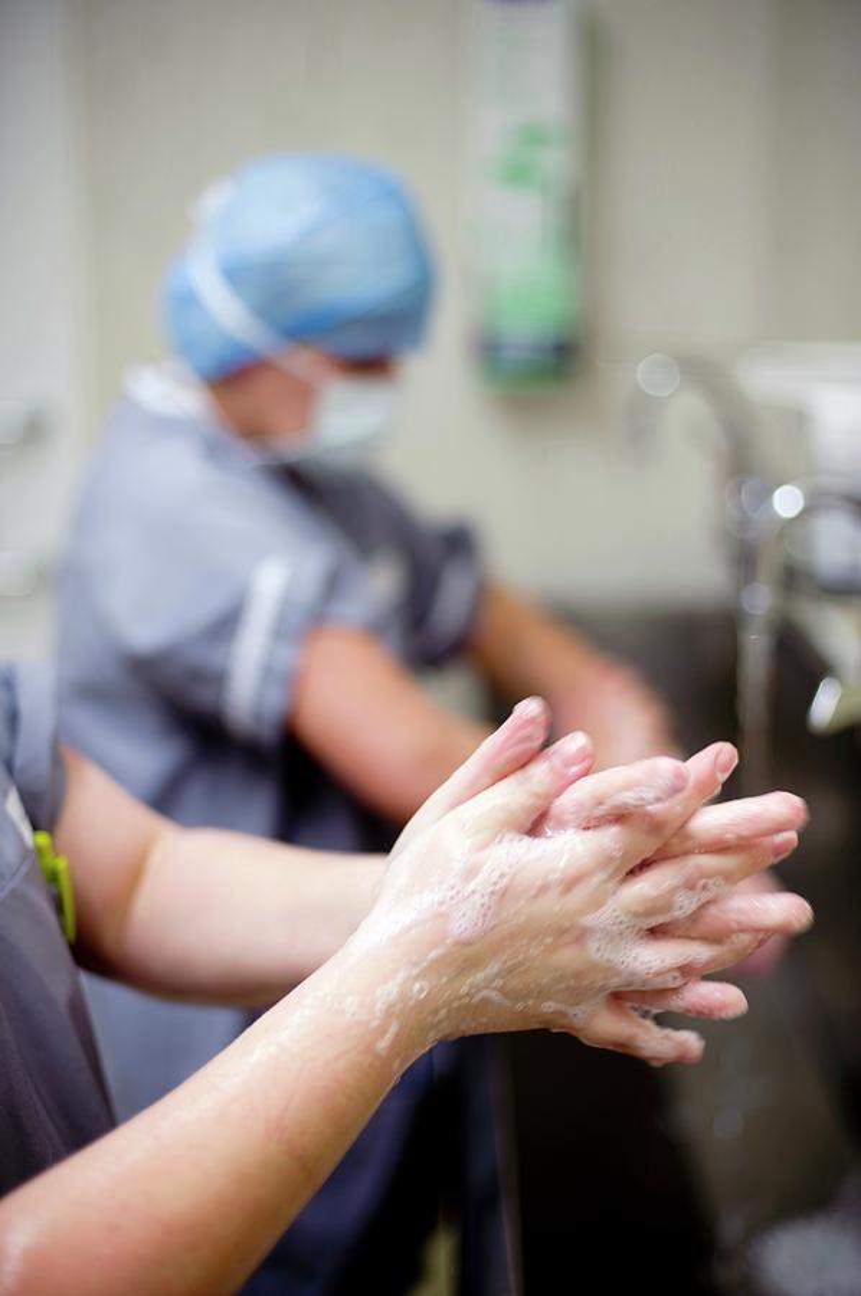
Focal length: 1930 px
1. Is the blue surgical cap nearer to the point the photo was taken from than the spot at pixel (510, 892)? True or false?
False
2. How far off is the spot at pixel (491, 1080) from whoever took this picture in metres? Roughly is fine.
About 1.3 meters
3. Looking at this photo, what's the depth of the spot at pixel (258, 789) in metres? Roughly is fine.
About 1.4 meters
